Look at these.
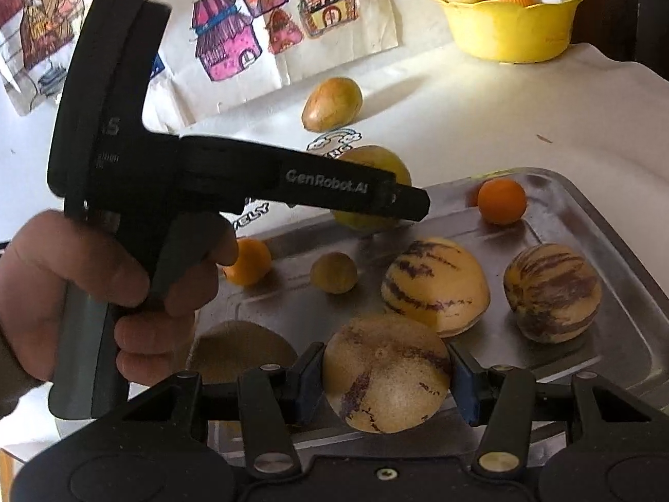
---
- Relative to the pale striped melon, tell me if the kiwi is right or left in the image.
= left
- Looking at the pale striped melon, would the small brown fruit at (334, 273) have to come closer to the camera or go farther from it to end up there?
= closer
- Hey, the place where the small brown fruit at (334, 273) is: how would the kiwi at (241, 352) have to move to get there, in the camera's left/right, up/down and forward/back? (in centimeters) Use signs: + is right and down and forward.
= [+3.8, -3.7, +6.1]
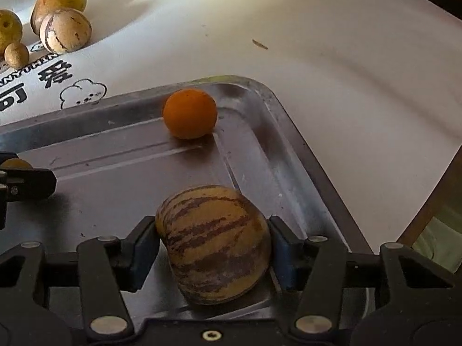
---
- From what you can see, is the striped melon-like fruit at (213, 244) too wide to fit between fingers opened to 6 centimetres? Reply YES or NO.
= NO
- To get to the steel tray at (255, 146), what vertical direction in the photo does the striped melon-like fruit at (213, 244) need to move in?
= up
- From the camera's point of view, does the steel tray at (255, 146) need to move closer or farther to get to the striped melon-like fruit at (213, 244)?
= closer
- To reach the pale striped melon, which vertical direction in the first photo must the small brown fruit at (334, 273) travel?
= down
